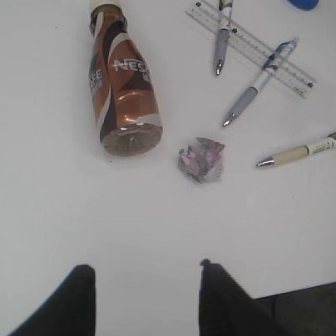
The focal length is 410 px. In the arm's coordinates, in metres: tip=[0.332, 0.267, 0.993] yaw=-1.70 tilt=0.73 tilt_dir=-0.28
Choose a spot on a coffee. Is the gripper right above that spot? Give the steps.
Coffee: at (124, 87)
Where the gripper would land: (105, 320)
Offset right in the picture ~ 0.006 m
Offset up in the picture ~ 0.187 m
Picture right, in the arm's axes = (cos(yaw), sin(yaw)) = (cos(-1.70), sin(-1.70)) = (-0.129, -0.992)
Picture up, in the arm's axes = (-sin(yaw), cos(yaw)) = (0.992, -0.129)
Move = offset right * picture right + offset up * picture up = 0.006 * (-0.129, -0.992) + 0.187 * (0.992, -0.129) = (0.185, -0.030) m
Target = tip + move = (0.332, 0.267) + (0.185, -0.030) = (0.517, 0.237) m
Distance to move = sqrt(0.185**2 + (-0.030)**2) = 0.187 m
Lined up (within 0.02 m)? 0.187 >= 0.02, so no
